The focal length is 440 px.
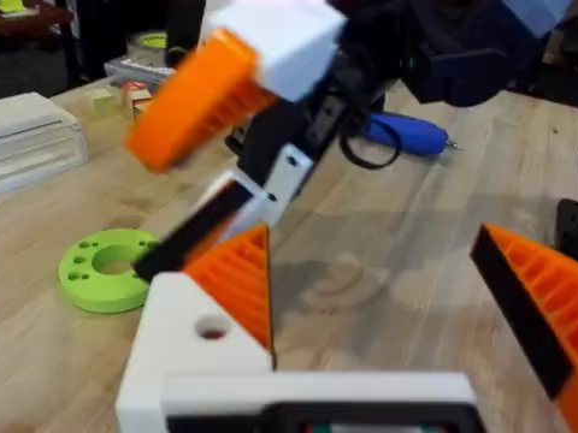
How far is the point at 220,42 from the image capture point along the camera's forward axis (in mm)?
174

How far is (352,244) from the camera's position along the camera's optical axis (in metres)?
0.446

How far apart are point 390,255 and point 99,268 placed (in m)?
0.274

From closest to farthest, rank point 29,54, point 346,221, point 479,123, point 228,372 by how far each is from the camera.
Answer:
point 228,372, point 346,221, point 479,123, point 29,54

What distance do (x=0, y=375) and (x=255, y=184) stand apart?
21.9 centimetres

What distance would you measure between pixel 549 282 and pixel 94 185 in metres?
0.453

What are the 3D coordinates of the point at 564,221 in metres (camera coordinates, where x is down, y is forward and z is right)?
(0.006, 0.493, 0.301)

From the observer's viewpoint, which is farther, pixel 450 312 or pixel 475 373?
pixel 450 312

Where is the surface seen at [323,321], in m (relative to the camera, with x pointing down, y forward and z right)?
(0.087, 0.363, 0.028)

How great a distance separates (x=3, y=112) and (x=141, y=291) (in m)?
0.304

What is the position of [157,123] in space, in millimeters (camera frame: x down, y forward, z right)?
(-39, 180, -55)

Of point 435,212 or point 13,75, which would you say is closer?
point 435,212

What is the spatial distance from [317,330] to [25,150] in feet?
1.231

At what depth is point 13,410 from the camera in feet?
0.901

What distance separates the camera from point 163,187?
492 millimetres

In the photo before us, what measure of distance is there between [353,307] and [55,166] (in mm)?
362

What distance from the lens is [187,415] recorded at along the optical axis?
0.107 m

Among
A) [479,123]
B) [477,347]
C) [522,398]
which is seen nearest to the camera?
[522,398]

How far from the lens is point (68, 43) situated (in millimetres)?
2502

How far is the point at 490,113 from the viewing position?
771 millimetres

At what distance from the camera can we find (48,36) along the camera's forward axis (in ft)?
10.738

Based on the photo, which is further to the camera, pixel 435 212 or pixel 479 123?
pixel 479 123

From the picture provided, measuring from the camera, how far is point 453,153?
633mm
